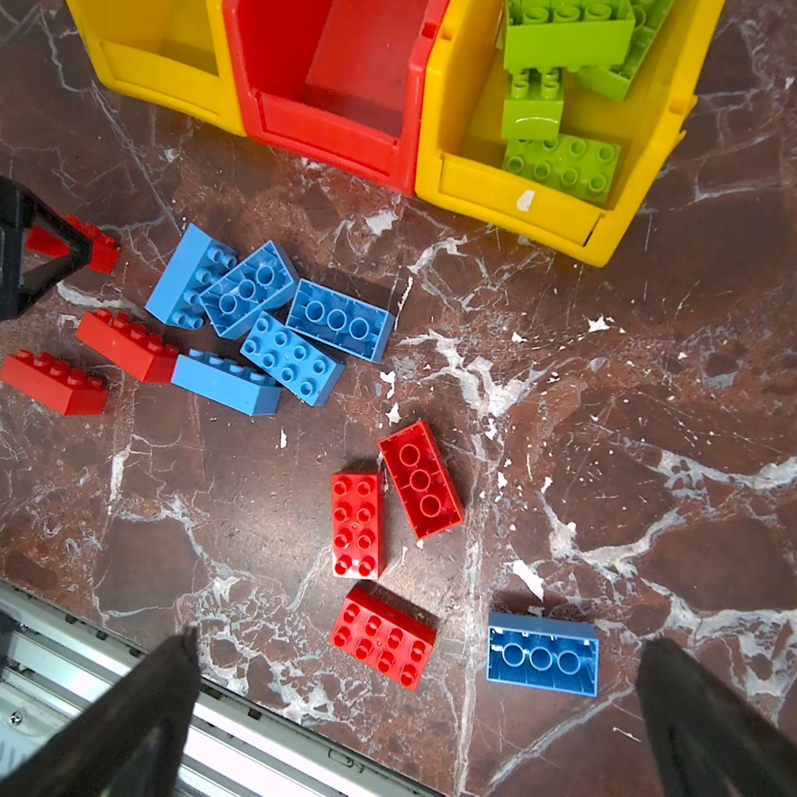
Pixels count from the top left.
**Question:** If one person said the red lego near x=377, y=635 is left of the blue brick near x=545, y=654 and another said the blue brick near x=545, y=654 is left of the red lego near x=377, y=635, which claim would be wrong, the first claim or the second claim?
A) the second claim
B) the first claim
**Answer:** A) the second claim

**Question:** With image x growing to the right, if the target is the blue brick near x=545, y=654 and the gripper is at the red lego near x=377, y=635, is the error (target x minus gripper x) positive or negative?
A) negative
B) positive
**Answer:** B) positive

